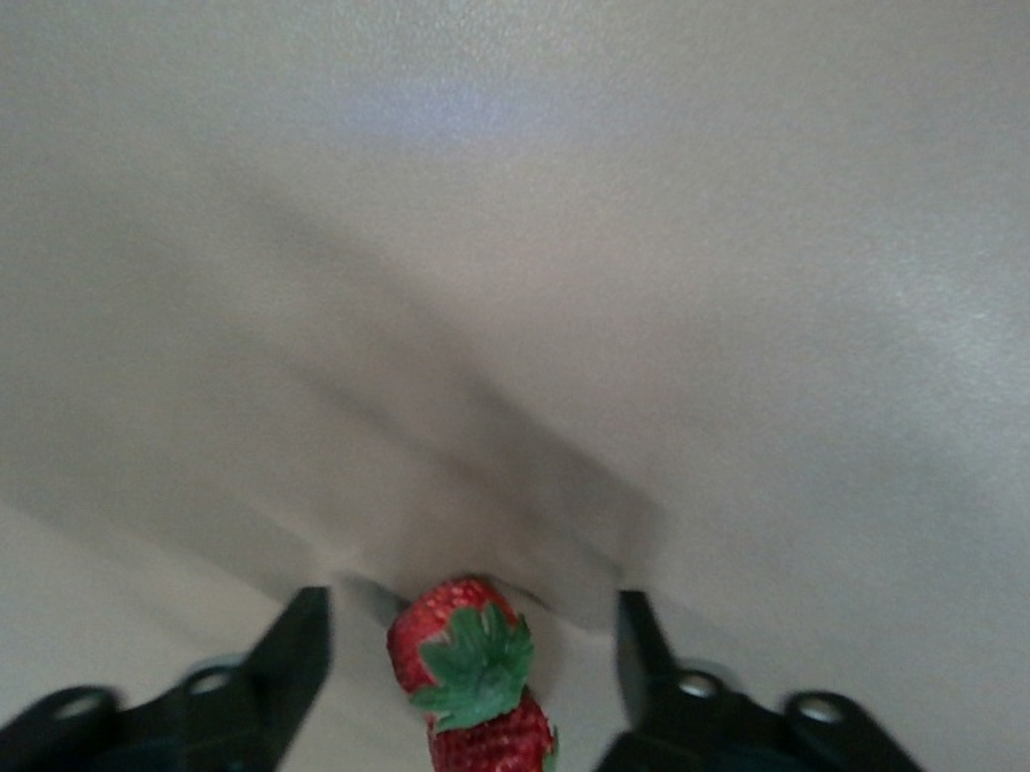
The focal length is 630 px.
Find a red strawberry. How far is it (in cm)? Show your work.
Location: (517, 740)
Edges: (428, 730), (556, 730)
Size in the image = 556 - 428 = 128 px
Real size ~ 3.1 cm
Depth = focal length * real size / size in the image = 630 * 3.1 / 128 = 15.3 cm
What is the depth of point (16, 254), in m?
0.14
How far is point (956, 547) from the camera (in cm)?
14.1
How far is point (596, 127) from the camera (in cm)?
11.9
